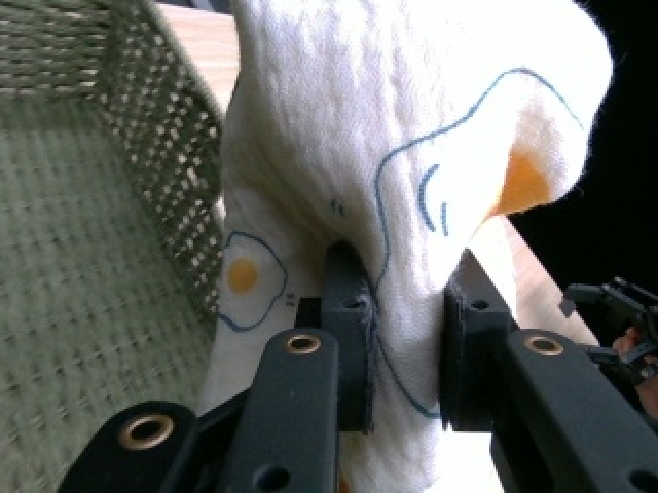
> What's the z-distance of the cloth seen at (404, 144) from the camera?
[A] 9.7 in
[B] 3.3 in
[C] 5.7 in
B
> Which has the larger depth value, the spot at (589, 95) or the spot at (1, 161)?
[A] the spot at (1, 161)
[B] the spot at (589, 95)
A
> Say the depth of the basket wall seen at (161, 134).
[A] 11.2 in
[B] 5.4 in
A
